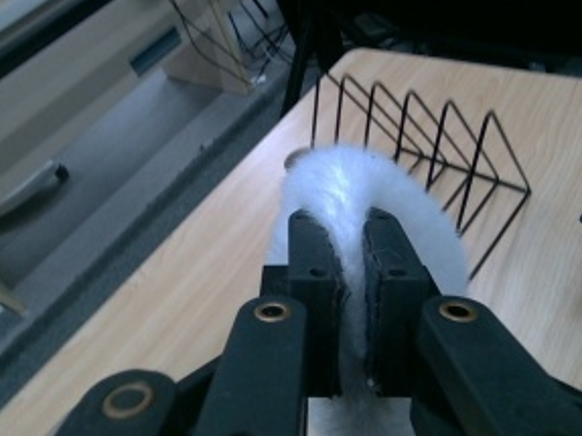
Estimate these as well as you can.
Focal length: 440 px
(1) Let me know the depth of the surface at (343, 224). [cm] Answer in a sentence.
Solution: The surface at (343, 224) sits 10.7 centimetres from the camera.
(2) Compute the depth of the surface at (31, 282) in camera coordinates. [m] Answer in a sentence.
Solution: The estimated depth of the surface at (31, 282) from the camera is 1.508 metres.
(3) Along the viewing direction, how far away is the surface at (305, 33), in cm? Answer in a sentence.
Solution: The range from the camera to the surface at (305, 33) is 148.3 centimetres.
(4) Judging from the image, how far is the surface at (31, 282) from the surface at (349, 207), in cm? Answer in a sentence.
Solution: As the crow flies, the surface at (31, 282) to the surface at (349, 207) is 167.7 centimetres.
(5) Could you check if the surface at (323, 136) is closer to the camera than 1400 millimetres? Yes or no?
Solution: yes
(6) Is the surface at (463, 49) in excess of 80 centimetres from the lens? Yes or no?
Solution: yes
